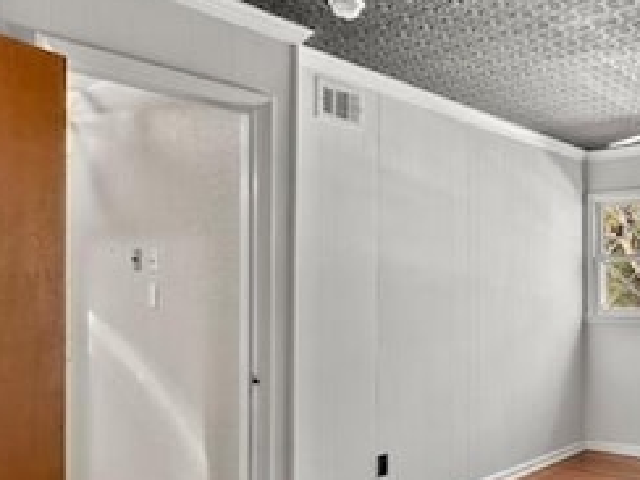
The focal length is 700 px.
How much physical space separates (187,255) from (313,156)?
0.77m

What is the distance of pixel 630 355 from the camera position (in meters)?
5.09

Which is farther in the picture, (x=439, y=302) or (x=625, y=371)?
(x=625, y=371)

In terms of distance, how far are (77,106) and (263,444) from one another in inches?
88.5

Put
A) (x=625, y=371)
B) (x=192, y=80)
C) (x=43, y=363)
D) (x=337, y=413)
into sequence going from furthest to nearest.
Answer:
(x=625, y=371), (x=337, y=413), (x=192, y=80), (x=43, y=363)

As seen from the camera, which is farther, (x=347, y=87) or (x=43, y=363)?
(x=347, y=87)

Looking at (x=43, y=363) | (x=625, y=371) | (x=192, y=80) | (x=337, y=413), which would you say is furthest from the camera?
(x=625, y=371)

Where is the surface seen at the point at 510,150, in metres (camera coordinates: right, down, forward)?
(1.35, -0.62, 4.82)

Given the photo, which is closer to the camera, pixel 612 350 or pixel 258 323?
pixel 258 323

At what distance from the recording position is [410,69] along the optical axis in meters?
3.78

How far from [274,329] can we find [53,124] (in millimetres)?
1150

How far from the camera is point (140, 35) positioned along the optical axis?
9.13 ft

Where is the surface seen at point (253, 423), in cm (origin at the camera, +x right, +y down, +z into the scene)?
(-25, 79, 306)

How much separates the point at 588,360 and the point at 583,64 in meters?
2.81

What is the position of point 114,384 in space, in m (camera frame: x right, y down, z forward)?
(-1.03, 0.78, 3.99)

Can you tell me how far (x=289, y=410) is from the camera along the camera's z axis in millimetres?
3126

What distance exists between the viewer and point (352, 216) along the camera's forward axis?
3767 mm

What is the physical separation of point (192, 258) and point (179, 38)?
107cm

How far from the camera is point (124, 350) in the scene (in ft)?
13.0

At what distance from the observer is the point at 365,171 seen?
385 cm

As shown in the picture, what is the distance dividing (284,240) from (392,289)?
39.5 inches

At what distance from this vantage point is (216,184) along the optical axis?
3415mm

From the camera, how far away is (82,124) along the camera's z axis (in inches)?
169
